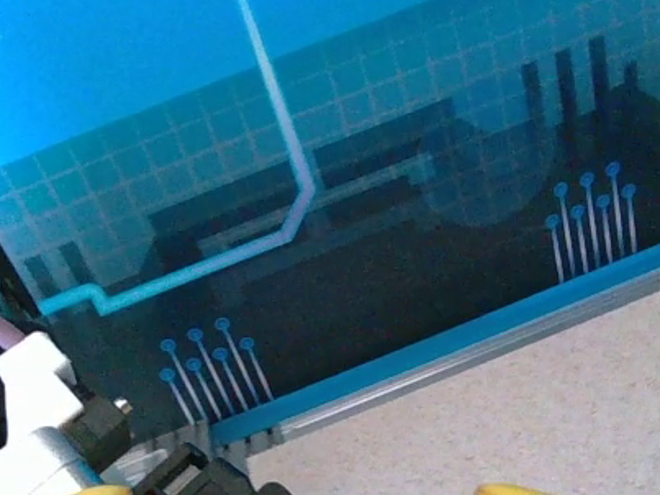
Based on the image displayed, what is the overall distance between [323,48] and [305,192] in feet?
0.534

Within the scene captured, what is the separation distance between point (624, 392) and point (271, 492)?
1.900ft

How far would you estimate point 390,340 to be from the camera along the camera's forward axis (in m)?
0.866

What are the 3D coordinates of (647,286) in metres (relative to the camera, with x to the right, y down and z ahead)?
(0.417, 0.051, 0.863)

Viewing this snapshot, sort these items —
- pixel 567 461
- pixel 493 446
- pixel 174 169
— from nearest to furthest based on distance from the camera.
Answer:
pixel 567 461 < pixel 493 446 < pixel 174 169

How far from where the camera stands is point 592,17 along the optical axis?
30.22 inches

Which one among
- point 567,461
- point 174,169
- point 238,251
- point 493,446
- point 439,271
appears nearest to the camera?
point 567,461

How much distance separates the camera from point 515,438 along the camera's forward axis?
66.7cm

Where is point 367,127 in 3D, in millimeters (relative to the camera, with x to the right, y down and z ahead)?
(43, -138, 753)

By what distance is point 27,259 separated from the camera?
712mm

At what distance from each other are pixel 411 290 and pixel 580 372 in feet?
0.744

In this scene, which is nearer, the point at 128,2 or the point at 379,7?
the point at 128,2

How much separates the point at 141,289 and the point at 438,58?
0.437m

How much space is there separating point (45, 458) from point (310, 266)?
0.652 meters

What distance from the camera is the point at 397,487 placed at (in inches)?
25.70

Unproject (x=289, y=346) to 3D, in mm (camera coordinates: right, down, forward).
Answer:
(-54, 130, 834)

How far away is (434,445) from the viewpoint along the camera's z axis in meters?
0.691

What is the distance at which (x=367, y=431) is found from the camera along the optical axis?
739 mm

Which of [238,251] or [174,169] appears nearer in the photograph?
[174,169]

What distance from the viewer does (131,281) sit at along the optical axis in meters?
0.753

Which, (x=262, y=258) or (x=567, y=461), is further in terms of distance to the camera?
(x=262, y=258)

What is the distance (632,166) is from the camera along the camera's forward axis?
855mm

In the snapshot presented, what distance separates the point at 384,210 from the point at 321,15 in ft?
0.782
